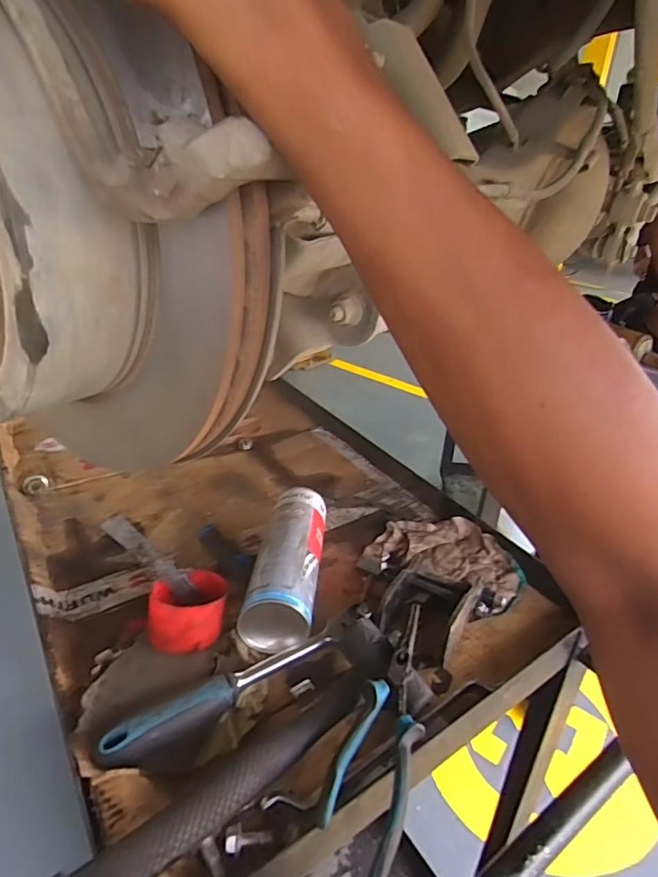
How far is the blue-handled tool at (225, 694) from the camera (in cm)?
42.7
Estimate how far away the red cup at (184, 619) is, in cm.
48.7
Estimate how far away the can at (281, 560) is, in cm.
55.6
